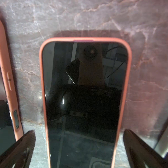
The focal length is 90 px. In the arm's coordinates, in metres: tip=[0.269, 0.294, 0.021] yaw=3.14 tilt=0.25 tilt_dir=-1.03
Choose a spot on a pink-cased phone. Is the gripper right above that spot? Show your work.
Pink-cased phone: pixel (84, 94)
Going straight down, the gripper lands at: (79, 131)
Gap right in the picture ≈ 0.006 m
Gap up in the picture ≈ 0.040 m
Picture right, in the arm's axes = (cos(yaw), sin(yaw)) = (cos(3.14), sin(3.14)) = (-1.000, 0.002)
Picture up, in the arm's axes = (-sin(yaw), cos(yaw)) = (-0.002, -1.000)
Move = gap right × picture right + gap up × picture up = 0.006 × (-1.000, 0.002) + 0.040 × (-0.002, -1.000) = (-0.006, -0.040) m
Target = tip + move = (0.269, 0.294) + (-0.006, -0.040) = (0.263, 0.254) m
Distance to move = √((-0.006)² + (-0.040)²) = 0.040 m
Lined up (within 0.02 m)? 0.040 ≥ 0.02, so no
